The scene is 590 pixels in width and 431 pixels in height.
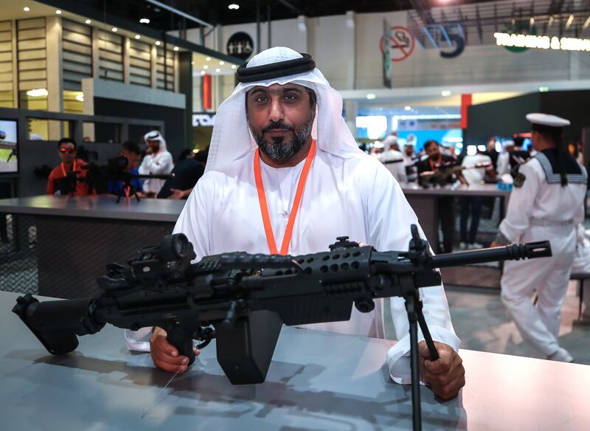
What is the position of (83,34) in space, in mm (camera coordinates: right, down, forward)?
(-4034, -3457, 10969)

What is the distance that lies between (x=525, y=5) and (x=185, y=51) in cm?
834

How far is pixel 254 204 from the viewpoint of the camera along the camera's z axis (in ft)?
5.73

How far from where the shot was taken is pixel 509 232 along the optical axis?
4035 mm

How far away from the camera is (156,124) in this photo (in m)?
10.1

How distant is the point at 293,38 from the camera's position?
63.7 ft

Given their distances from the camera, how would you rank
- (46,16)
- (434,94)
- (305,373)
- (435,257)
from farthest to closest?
(434,94), (46,16), (305,373), (435,257)

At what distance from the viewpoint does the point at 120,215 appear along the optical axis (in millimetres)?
3516

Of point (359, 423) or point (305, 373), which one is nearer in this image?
point (359, 423)

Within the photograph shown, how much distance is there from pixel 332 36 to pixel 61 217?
17.2 metres

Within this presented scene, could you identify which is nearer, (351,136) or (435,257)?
(435,257)

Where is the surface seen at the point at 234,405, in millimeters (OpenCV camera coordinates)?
(-111, 345, 1044)

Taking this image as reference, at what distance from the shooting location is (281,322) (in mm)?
1092

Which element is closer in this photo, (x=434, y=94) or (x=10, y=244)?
(x=10, y=244)

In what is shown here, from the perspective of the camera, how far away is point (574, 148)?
11.9 metres

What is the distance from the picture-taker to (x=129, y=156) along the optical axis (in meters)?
6.44

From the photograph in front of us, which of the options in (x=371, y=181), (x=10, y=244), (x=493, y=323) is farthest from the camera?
(x=493, y=323)

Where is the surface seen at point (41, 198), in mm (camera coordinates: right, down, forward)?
(-1902, -125, 4312)

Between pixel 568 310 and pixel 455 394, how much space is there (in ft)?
15.1

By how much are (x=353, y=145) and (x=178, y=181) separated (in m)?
3.97

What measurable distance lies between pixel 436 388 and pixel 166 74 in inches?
538

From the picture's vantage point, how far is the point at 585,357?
3920 mm

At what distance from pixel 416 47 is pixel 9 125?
15.1 meters
